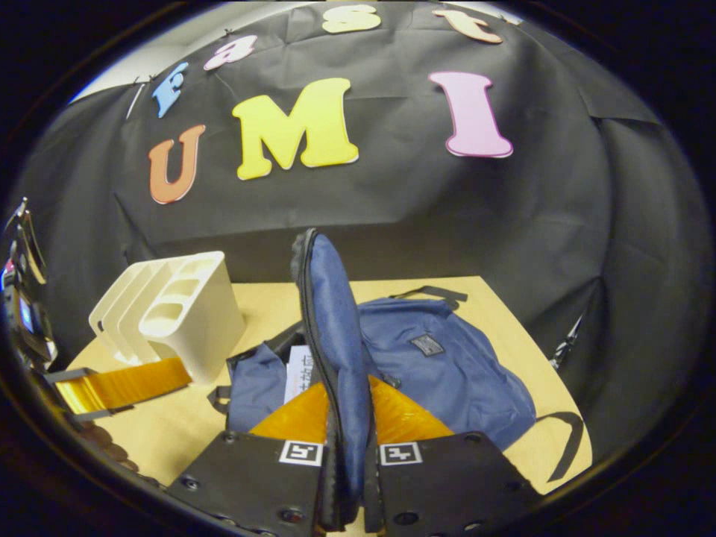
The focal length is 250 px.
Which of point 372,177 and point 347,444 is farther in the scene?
point 372,177

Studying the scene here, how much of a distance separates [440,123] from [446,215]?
10.10 inches

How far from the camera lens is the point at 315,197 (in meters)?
0.585

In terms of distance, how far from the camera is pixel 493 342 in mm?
385

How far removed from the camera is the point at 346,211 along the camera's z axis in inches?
22.89

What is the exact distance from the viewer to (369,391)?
0.372 feet

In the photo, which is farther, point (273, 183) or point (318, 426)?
point (273, 183)

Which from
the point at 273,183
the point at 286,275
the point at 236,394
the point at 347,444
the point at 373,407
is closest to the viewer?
the point at 347,444

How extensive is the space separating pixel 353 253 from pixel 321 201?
171 millimetres

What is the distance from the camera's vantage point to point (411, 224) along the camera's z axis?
0.567 metres

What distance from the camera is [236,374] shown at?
0.309 m

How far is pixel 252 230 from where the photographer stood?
25.15 inches

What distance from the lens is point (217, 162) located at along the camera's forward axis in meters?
0.588

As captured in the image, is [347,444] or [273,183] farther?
[273,183]

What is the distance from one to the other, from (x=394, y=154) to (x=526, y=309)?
1.931 ft

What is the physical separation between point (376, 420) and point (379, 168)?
0.557 metres

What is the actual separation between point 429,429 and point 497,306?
1.683ft

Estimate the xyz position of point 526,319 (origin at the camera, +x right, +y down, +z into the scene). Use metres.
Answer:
(0.500, 0.156, 0.587)

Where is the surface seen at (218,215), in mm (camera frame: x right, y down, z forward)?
(-420, -192, 645)

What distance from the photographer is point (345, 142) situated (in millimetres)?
520

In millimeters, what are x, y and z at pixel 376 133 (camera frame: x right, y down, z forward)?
(45, -363, 495)

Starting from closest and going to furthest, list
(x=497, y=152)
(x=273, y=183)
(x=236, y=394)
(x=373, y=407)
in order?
(x=373, y=407) < (x=236, y=394) < (x=497, y=152) < (x=273, y=183)

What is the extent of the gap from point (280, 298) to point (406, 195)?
421 mm
